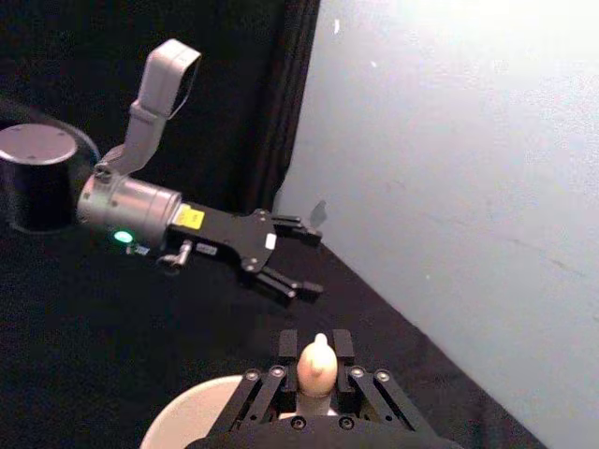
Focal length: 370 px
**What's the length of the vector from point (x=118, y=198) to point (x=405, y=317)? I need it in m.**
Approximately 0.443 m.

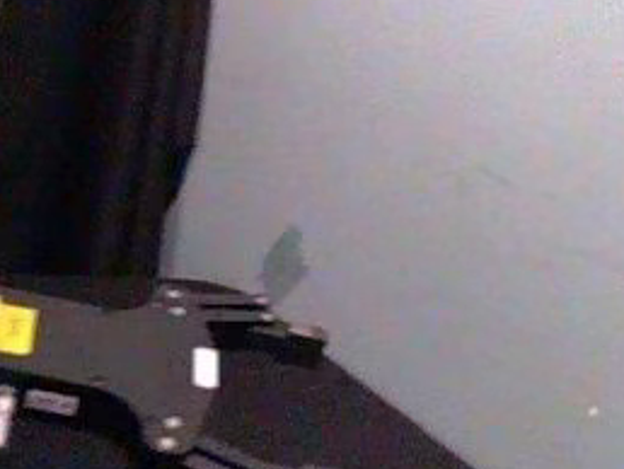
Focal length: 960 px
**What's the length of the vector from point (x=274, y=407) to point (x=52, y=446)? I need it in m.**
Approximately 0.171 m.

